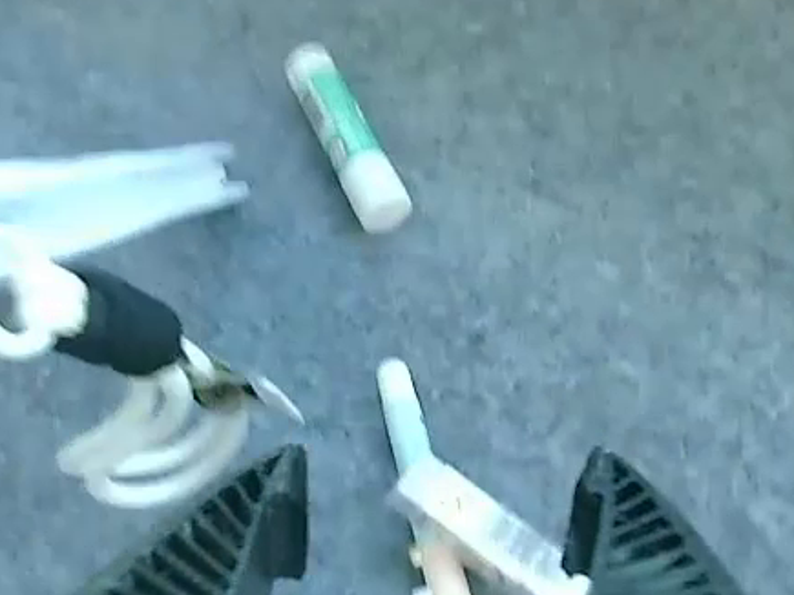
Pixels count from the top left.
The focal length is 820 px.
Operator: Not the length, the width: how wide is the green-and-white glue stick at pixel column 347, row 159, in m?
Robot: 0.019 meters
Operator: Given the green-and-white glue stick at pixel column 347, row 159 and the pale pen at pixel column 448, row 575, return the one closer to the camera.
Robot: the pale pen
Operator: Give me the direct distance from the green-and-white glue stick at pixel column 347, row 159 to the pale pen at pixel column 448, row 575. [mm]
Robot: 148 millimeters
